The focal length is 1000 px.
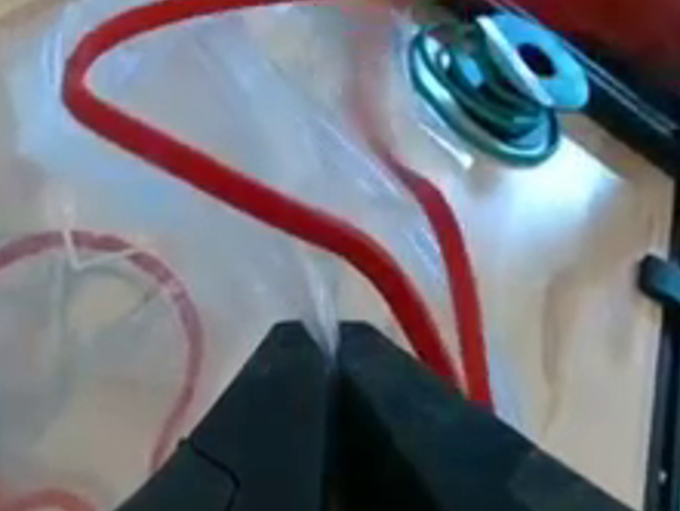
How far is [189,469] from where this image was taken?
7.0 centimetres

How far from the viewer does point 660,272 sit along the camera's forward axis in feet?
1.78

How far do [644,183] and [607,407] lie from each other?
0.600 feet

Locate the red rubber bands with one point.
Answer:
[253,177]

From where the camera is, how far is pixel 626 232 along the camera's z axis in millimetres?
559

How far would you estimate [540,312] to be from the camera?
479mm

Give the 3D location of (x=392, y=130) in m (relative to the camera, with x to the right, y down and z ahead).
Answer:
(0.024, -0.062, 0.498)

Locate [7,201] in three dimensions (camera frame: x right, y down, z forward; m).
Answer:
(-0.119, -0.019, 0.343)

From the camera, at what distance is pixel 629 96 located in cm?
61.5

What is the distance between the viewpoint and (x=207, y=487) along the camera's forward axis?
2.67 inches

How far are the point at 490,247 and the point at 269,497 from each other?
0.43m

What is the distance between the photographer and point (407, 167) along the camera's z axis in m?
0.49

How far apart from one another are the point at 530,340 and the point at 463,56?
173 millimetres

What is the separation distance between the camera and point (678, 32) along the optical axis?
4.70 inches

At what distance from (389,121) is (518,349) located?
12.8cm
